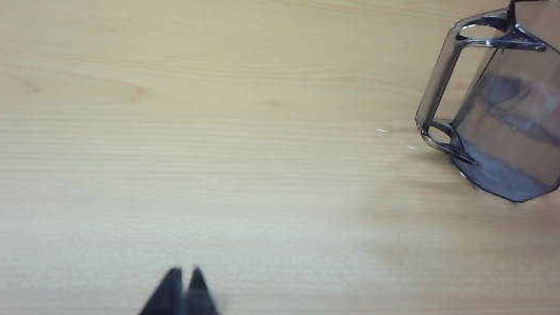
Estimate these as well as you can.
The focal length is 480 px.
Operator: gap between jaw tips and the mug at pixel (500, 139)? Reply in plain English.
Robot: Around 242 mm to the mug.
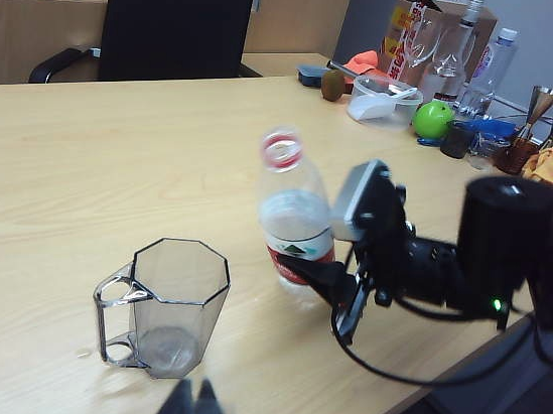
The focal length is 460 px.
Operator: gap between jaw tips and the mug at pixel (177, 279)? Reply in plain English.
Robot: Around 313 mm to the mug at pixel (177, 279).
